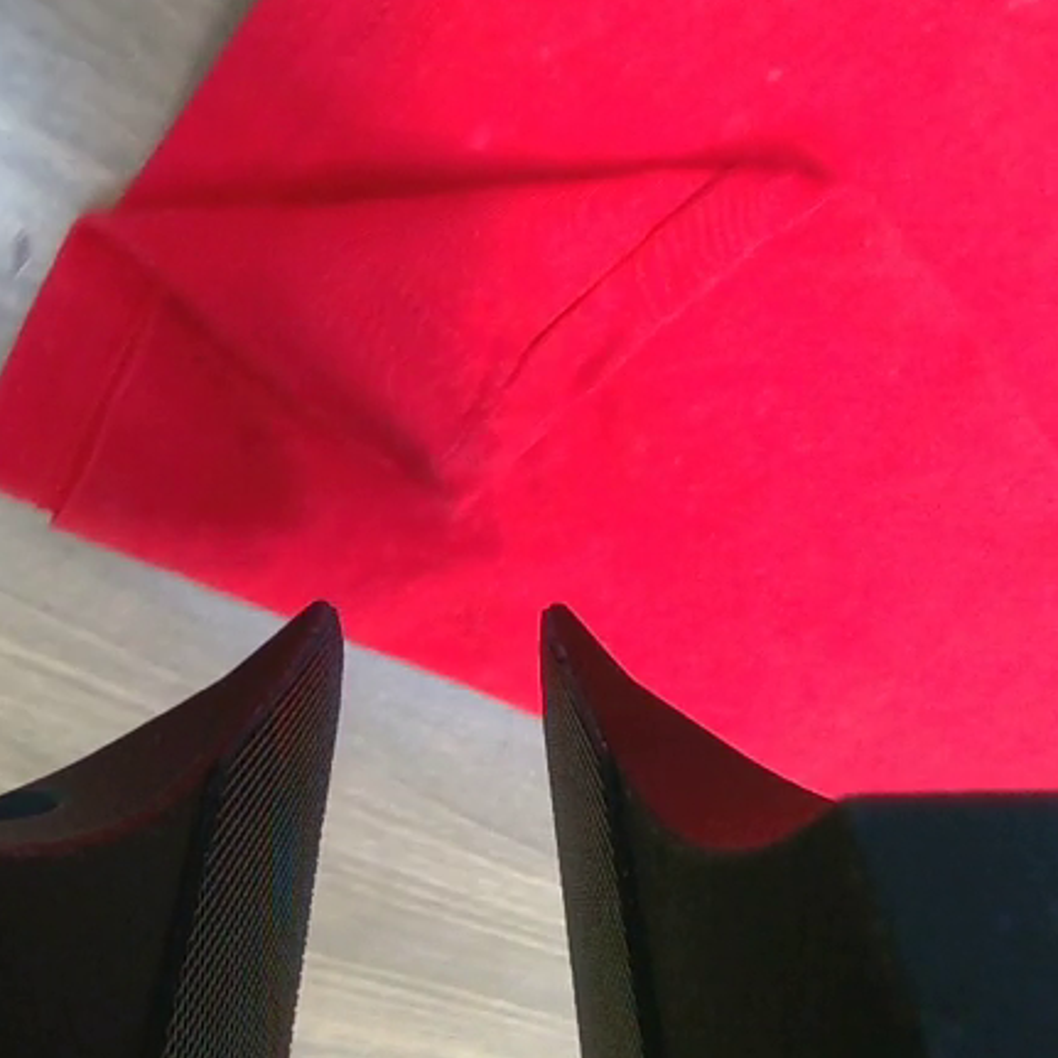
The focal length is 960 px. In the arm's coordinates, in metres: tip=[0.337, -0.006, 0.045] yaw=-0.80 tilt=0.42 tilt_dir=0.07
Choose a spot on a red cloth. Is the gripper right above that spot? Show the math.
Red cloth: pixel (745, 283)
Spot straight below the gripper: (398, 535)
Offset right in the image: about 0.062 m
Offset up in the image: about 0.041 m
Image right, in the arm's axes = (cos(yaw), sin(yaw)) = (cos(-0.80), sin(-0.80)) = (0.697, -0.717)
Image up, in the arm's axes = (-sin(yaw), cos(yaw)) = (0.717, 0.697)
Move = offset right * image right + offset up * image up = 0.062 * (0.697, -0.717) + 0.041 * (0.717, 0.697) = (0.073, -0.016) m
New position = tip + move = (0.337, -0.006) + (0.073, -0.016) = (0.410, -0.022) m
Distance to move = sqrt(0.073^2 + (-0.016)^2) = 0.075 m
Lined up (within 0.02 m)? 0.075 >= 0.02, so no
